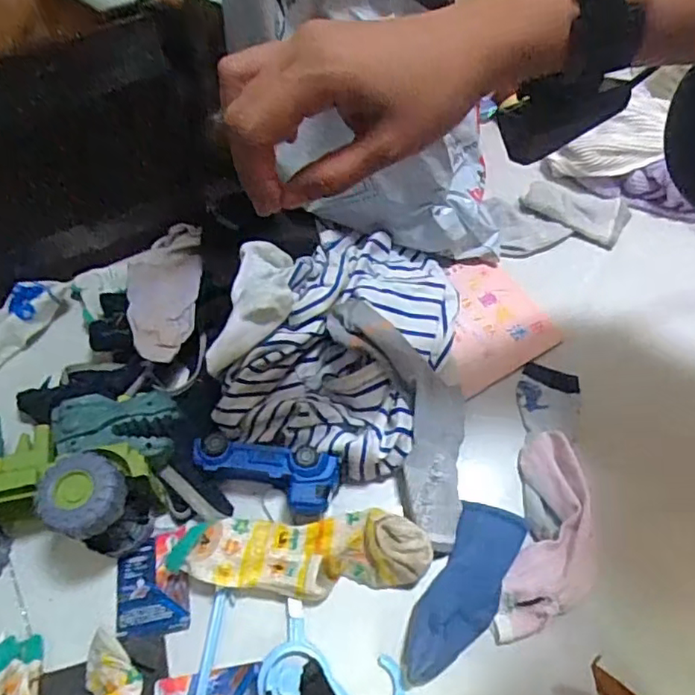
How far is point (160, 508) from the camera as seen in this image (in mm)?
519

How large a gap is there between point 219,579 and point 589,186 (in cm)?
58.2

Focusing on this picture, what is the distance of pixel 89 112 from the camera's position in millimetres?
529

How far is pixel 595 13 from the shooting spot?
27.1 centimetres

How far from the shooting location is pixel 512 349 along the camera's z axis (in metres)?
0.60

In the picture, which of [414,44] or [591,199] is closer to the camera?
[414,44]

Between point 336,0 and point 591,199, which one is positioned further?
point 591,199

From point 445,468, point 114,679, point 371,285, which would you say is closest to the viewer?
point 114,679

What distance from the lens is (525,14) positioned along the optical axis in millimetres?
270

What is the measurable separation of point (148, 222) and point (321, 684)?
46.9 cm

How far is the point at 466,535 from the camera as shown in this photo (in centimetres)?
50.3

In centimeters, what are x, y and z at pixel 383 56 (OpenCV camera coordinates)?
(1.6, -13.1, 26.8)

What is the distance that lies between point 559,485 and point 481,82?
1.165 ft

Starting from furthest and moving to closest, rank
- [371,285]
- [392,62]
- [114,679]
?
[371,285] > [114,679] > [392,62]

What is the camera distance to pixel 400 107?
0.891 feet

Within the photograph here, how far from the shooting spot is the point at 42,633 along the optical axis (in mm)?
479

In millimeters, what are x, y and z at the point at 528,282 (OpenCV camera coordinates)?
(197, -71, 648)

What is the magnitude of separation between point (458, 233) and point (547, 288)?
0.386ft

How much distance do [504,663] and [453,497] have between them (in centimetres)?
13.4

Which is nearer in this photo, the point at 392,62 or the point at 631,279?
the point at 392,62

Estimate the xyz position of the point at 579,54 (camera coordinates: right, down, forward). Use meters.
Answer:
(0.112, -0.142, 0.289)

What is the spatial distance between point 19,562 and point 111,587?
0.08 metres

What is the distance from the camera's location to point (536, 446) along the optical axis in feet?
1.77
